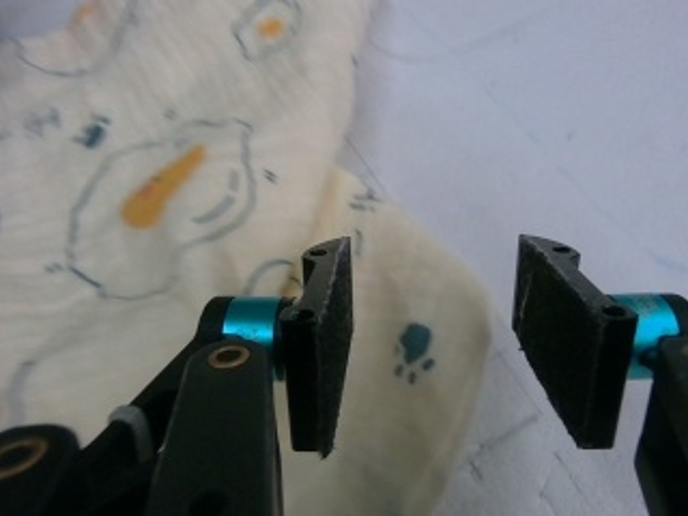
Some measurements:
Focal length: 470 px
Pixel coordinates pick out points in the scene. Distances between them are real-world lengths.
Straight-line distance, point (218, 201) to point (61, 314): 61 mm.
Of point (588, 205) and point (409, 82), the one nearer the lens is point (588, 205).
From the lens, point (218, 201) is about 167 mm away.
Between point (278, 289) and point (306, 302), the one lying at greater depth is point (278, 289).
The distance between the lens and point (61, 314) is 157 mm.
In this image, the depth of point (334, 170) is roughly 165 mm.
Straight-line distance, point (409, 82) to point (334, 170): 49 mm.
